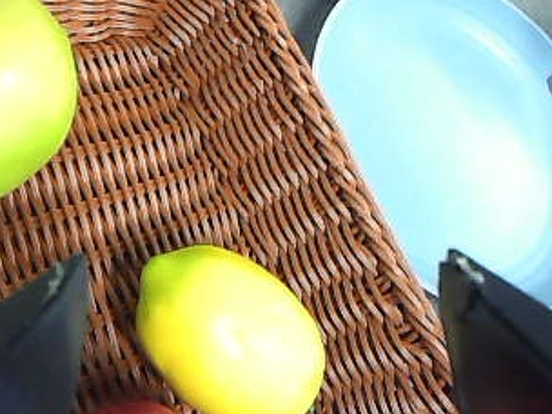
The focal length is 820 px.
Q: To end up at the lemon, should the plate at (454,131) be nudged left or right?
A. right
B. left
A: B
Q: Someone wants to drag the plate at (454,131) to the basket at (216,77). Do they drag it right or left in the picture?
A. left
B. right
A: A
Q: Which direction in the image, down or up, should the basket at (216,77) be moved toward the lemon?
A. up
B. down
A: B
Q: Using the lemon as the baseline, is the plate at (454,131) closer to the camera or farther from it?
A. farther
B. closer
A: A
